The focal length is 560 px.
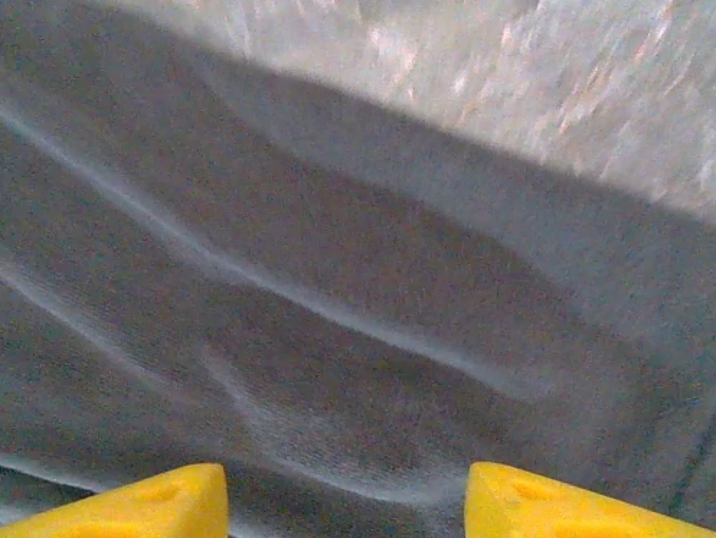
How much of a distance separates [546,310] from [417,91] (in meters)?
0.06

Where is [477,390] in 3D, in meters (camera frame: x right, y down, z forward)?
(0.030, 0.031, 0.143)

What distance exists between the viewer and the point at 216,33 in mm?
134

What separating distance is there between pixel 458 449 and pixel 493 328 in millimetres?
33

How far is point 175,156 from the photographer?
0.451 ft

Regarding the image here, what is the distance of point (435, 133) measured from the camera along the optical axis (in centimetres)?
13.6

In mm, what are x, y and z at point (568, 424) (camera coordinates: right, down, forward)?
(53, 40, 144)

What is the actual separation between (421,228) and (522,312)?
3.3 cm

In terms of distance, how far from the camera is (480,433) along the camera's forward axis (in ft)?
0.47

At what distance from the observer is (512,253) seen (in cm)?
13.9

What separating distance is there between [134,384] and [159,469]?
0.076ft

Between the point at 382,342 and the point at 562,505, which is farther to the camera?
the point at 382,342

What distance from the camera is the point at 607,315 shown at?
0.14 metres

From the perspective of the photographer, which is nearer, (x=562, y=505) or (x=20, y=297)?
(x=562, y=505)

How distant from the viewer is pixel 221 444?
14.6 centimetres

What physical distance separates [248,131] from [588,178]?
0.08 meters

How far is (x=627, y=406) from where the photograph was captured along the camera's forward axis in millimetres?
143

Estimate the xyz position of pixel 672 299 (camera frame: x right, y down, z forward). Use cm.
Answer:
(7.8, 0.7, 14.0)

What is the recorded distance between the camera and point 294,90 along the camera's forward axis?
135 millimetres

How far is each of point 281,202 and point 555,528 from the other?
0.10 meters
